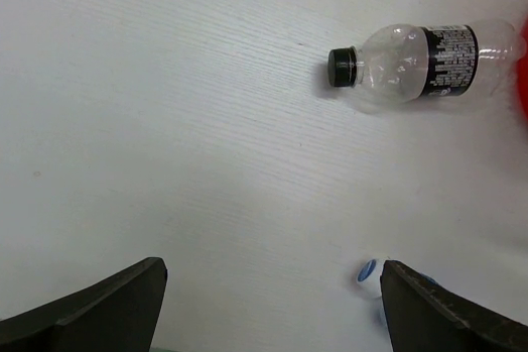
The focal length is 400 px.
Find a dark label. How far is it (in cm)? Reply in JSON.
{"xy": [452, 45], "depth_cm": 30.1}
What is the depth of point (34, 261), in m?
0.33
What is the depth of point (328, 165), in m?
0.36
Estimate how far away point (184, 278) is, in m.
0.35
